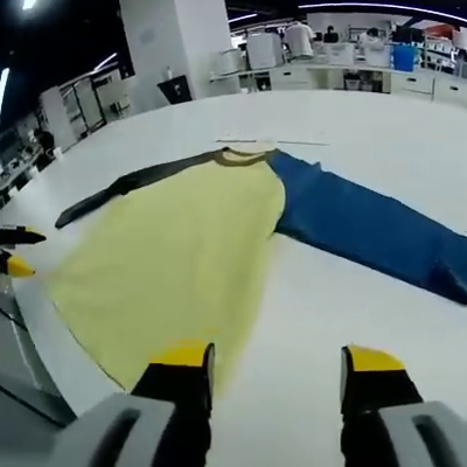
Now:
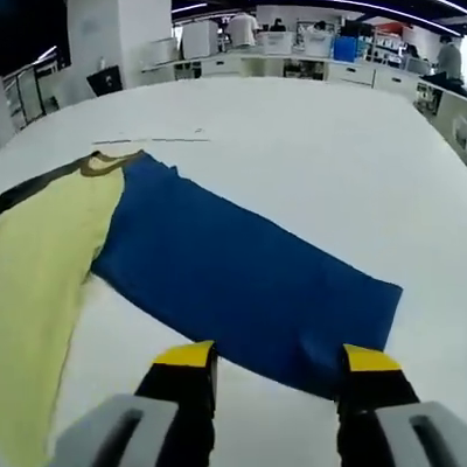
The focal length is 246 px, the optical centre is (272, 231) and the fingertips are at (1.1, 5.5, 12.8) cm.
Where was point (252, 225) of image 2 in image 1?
[386, 203]
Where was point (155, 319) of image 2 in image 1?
[359, 263]
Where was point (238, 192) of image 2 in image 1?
[369, 182]
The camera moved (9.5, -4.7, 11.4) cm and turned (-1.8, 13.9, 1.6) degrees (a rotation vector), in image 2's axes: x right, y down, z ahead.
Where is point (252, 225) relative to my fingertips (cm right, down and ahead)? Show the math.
Match in image 1: (386, 203)
Lens distortion: too large to triangulate
Depth ≈ 21.9 cm
Right of the camera = (x - centre x) × depth / focal length = (252 - 272) × 21.9 / 246 = -1.8 cm
Down from the camera = (y - centre y) × depth / focal length = (225 - 231) × 21.9 / 246 = -0.5 cm
Offset = (right, down, depth) - fingertips = (-1.8, -0.5, 21.9) - (1.1, 5.5, 12.8) = (-2.9, -6.0, 9.1) cm
Between the fingers? no
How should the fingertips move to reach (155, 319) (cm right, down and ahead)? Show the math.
Match in image 1: (359, 263)
Lens distortion: too large to triangulate
Depth ≈ 15.3 cm
Right of the camera ≈ -8.3 cm
Down from the camera ≈ 6.2 cm
Offset = (right, down, depth) - fingertips = (-8.3, 6.2, 15.3) - (1.1, 5.5, 12.8) = (-9.4, 0.7, 2.5) cm
Between the fingers? no
